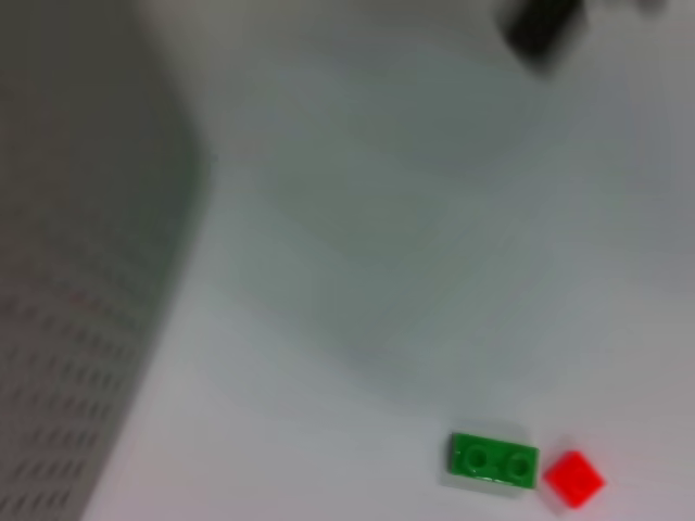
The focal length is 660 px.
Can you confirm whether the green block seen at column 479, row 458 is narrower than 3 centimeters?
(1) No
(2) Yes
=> (2)
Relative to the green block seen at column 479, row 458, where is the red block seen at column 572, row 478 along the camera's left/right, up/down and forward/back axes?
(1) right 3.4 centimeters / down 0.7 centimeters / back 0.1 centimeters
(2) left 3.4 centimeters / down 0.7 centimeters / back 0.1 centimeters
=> (1)
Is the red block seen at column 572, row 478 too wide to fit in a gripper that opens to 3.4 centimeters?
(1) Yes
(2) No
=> (2)
